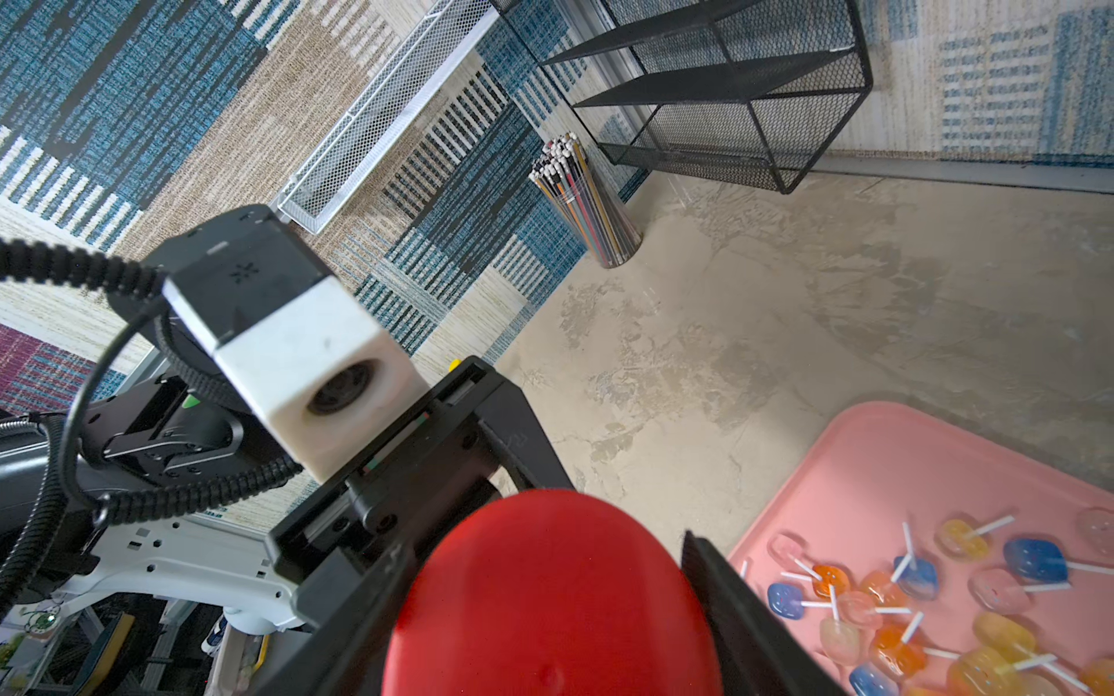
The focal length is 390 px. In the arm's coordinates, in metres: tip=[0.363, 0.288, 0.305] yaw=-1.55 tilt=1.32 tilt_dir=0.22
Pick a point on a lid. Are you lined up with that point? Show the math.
Lid: at (555, 616)
Spot straight below the gripper: (553, 567)
Offset right in the picture ≈ 0.007 m
Offset up in the picture ≈ -0.012 m
Picture right, in the arm's axes = (cos(yaw), sin(yaw)) = (cos(-1.55), sin(-1.55)) = (0.021, -1.000)
Picture up, in the arm's axes = (-sin(yaw), cos(yaw)) = (1.000, 0.021)
Move = offset right × picture right + offset up × picture up = 0.007 × (0.021, -1.000) + (-0.012) × (1.000, 0.021) = (-0.012, -0.007) m
Target = tip + move = (0.363, 0.288) + (-0.012, -0.007) = (0.351, 0.281) m
Length of the move = √((-0.012)² + (-0.007)²) = 0.014 m
Lined up (within 0.02 m)? 0.014 < 0.02, so yes
